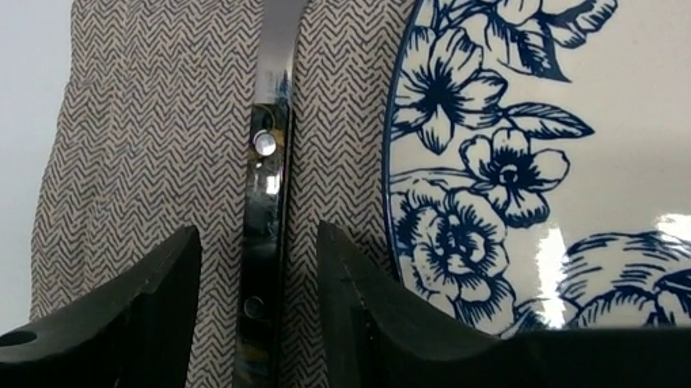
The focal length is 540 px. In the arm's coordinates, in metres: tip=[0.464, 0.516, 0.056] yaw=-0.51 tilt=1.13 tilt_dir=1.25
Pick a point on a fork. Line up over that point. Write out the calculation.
Fork: pixel (272, 113)
Where the gripper would land: (261, 239)
Error right in the picture ≈ 0.005 m
Error up in the picture ≈ 0.035 m
Picture right, in the arm's axes = (cos(yaw), sin(yaw)) = (cos(-0.51), sin(-0.51)) = (0.873, -0.488)
Picture up, in the arm's axes = (-sin(yaw), cos(yaw)) = (0.488, 0.873)
Move = error right × picture right + error up × picture up = 0.005 × (0.873, -0.488) + 0.035 × (0.488, 0.873) = (0.021, 0.028) m
Goal = tip + move = (0.464, 0.516) + (0.021, 0.028) = (0.485, 0.544) m
Distance to move = √(0.021² + 0.028²) = 0.035 m
Lined up already (within 0.02 m)? 0.035 ≥ 0.02, so no
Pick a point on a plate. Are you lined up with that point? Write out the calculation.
Plate: pixel (546, 113)
Where the gripper would land: (261, 239)
Error right in the picture ≈ 0.075 m
Error up in the picture ≈ 0.026 m
Picture right, in the arm's axes = (cos(yaw), sin(yaw)) = (cos(-0.51), sin(-0.51)) = (0.873, -0.488)
Picture up, in the arm's axes = (-sin(yaw), cos(yaw)) = (0.488, 0.873)
Move = error right × picture right + error up × picture up = 0.075 × (0.873, -0.488) + 0.026 × (0.488, 0.873) = (0.078, -0.014) m
Goal = tip + move = (0.464, 0.516) + (0.078, -0.014) = (0.542, 0.502) m
Distance to move = √(0.078² + (-0.014)²) = 0.079 m
Lined up (within 0.02 m)? 0.079 ≥ 0.02, so no
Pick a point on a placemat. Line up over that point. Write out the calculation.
Placemat: pixel (152, 113)
Where the gripper would land: (261, 239)
Error right in the picture ≈ -0.038 m
Error up in the picture ≈ 0.042 m
Picture right, in the arm's axes = (cos(yaw), sin(yaw)) = (cos(-0.51), sin(-0.51)) = (0.873, -0.488)
Picture up, in the arm's axes = (-sin(yaw), cos(yaw)) = (0.488, 0.873)
Move = error right × picture right + error up × picture up = -0.038 × (0.873, -0.488) + 0.042 × (0.488, 0.873) = (-0.013, 0.055) m
Goal = tip + move = (0.464, 0.516) + (-0.013, 0.055) = (0.451, 0.571) m
Distance to move = √((-0.013)² + 0.055²) = 0.057 m
Lined up already (within 0.02 m)? 0.057 ≥ 0.02, so no
